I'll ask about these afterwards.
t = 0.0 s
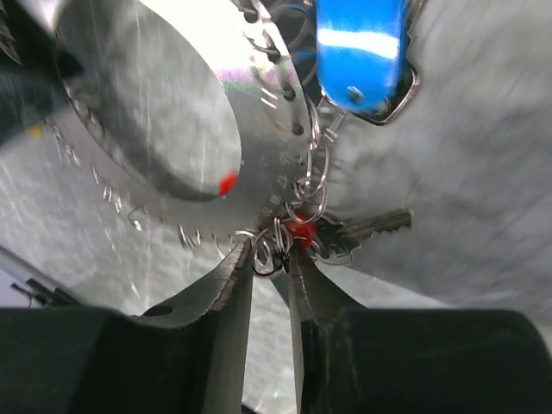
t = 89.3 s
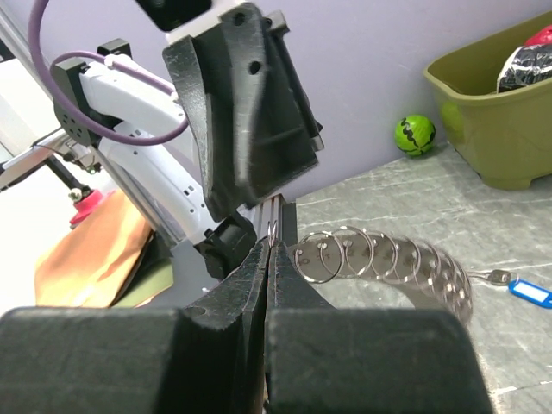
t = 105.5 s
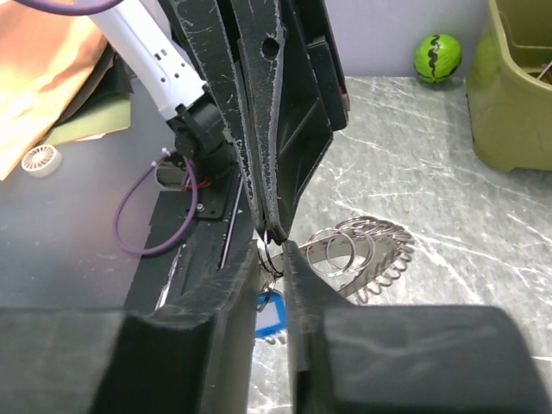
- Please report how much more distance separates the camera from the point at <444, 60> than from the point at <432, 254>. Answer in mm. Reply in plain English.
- From the camera, the point at <444, 60> is more distant than the point at <432, 254> by 131 mm.
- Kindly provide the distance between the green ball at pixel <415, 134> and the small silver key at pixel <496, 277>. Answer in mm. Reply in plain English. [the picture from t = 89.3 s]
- The small silver key at pixel <496, 277> lies at a distance from the green ball at pixel <415, 134> of about 348 mm.
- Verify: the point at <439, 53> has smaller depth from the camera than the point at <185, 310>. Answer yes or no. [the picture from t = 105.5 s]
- No.
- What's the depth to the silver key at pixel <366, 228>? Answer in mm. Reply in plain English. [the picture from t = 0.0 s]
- In camera coordinates, the silver key at pixel <366, 228> has a depth of 127 mm.
